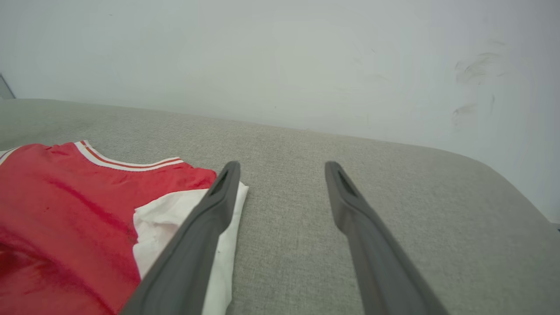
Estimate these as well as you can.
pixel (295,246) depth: 19.1 centimetres
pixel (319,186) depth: 25.5 centimetres
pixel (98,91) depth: 62.7 centimetres
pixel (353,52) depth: 46.0 centimetres
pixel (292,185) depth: 25.3 centimetres
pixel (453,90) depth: 46.3 centimetres
